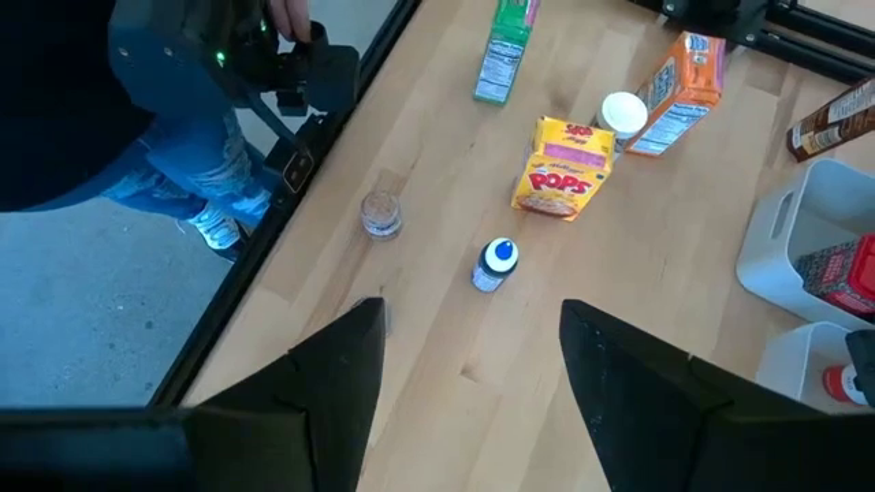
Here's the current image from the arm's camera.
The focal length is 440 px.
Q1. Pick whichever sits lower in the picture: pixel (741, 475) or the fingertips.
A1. Pixel (741, 475).

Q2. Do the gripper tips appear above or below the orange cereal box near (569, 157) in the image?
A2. Below.

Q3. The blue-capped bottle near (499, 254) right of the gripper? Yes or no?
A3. Yes.

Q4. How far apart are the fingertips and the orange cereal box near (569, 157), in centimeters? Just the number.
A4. 31

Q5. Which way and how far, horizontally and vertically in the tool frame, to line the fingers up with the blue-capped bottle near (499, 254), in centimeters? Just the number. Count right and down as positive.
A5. [4, 9]

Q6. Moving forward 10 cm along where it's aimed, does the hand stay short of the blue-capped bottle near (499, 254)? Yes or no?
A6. Yes.

